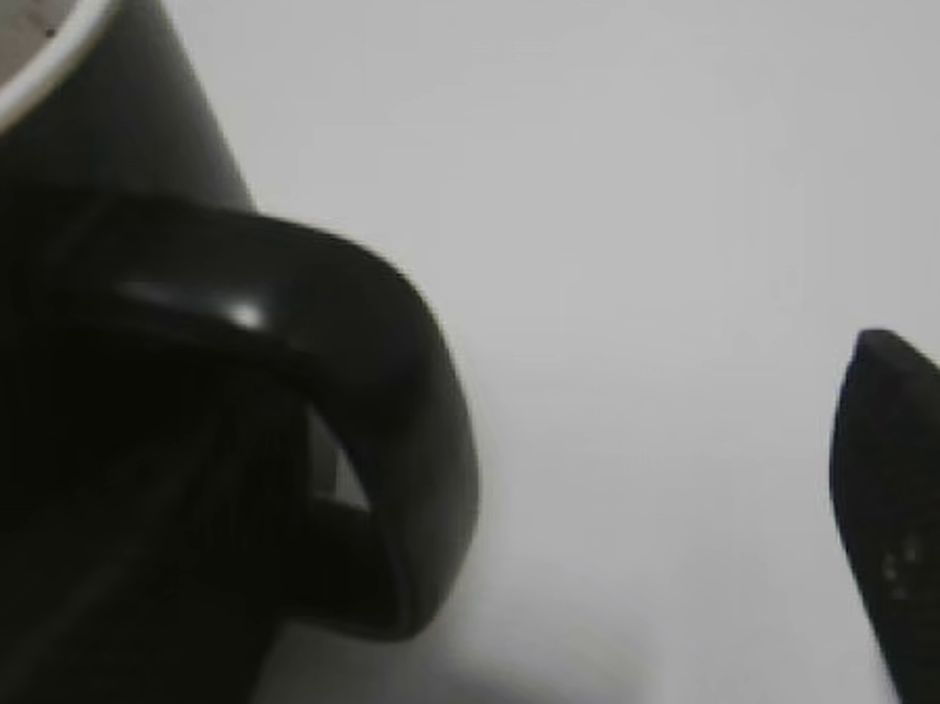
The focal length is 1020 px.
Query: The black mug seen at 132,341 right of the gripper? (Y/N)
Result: N.
